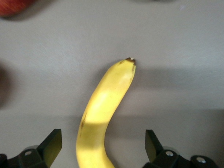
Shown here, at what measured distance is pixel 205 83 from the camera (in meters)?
0.21

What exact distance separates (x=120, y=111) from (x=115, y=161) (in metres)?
0.08

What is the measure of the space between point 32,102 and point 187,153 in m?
0.25

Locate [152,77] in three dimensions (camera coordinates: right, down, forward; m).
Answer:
(0.059, -0.010, 0.209)

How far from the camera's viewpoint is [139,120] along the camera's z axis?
0.22 metres

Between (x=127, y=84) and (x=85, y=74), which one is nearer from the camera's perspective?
(x=127, y=84)

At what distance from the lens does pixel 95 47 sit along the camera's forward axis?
205 millimetres

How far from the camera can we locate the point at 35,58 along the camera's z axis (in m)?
0.21

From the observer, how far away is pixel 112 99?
0.17 metres

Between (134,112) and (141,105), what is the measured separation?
1.5 centimetres

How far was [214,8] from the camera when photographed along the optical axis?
198 mm

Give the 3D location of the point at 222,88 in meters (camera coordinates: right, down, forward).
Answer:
(0.164, 0.007, 0.210)

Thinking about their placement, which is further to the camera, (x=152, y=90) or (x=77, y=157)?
(x=152, y=90)

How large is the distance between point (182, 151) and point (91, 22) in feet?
0.79

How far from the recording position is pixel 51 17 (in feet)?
0.66

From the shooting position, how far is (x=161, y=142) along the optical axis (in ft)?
0.72

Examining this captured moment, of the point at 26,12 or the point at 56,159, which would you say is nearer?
the point at 26,12
